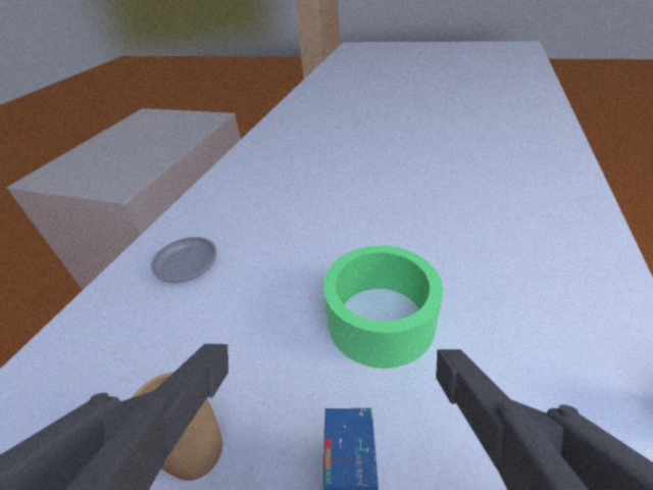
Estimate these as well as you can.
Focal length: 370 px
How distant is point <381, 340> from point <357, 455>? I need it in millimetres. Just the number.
96

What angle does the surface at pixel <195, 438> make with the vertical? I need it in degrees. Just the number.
1

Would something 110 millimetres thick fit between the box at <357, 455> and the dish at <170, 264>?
Yes.

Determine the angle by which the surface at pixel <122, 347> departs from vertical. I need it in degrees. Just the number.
90

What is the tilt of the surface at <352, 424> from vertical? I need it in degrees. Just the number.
90

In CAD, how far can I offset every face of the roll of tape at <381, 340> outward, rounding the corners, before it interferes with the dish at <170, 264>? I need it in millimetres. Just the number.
139

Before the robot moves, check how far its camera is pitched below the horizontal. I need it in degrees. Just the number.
41

